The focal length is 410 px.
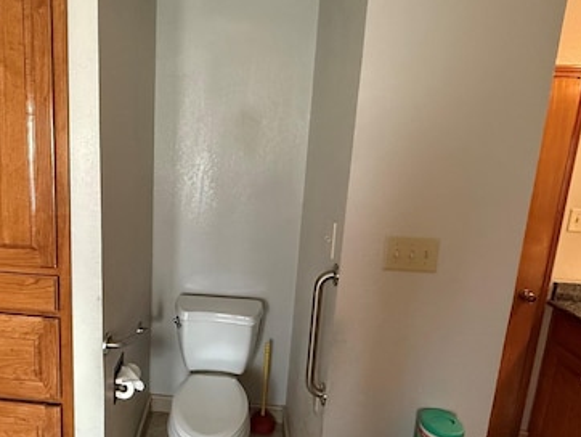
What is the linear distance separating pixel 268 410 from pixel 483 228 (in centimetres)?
168

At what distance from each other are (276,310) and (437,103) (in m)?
1.45

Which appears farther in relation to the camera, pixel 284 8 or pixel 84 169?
pixel 284 8

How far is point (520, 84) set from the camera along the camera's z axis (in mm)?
1308

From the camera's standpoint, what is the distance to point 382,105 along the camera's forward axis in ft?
4.15

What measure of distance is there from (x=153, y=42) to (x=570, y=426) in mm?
2685

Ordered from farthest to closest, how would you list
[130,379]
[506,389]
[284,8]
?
1. [506,389]
2. [284,8]
3. [130,379]

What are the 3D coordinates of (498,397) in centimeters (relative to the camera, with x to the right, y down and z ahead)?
(105, 95, 249)

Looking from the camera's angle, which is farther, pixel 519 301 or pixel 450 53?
pixel 519 301

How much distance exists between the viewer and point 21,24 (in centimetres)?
110

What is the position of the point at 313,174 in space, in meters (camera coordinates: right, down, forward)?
(0.08, -0.21, 1.97)

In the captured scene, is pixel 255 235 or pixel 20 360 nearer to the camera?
pixel 20 360

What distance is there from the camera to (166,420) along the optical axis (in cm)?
229

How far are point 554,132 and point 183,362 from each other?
2.17 m

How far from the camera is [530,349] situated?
7.96ft

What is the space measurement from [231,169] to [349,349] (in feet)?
3.72

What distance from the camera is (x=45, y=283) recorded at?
1.25 m

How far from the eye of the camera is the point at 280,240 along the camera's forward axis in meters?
2.27

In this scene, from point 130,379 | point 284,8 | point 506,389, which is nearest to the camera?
point 130,379

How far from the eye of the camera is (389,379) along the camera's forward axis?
1.45 m

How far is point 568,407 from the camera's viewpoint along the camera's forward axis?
2263mm

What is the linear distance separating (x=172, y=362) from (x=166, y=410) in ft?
0.98

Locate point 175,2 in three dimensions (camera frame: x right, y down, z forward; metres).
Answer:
(-0.59, -1.09, 1.98)
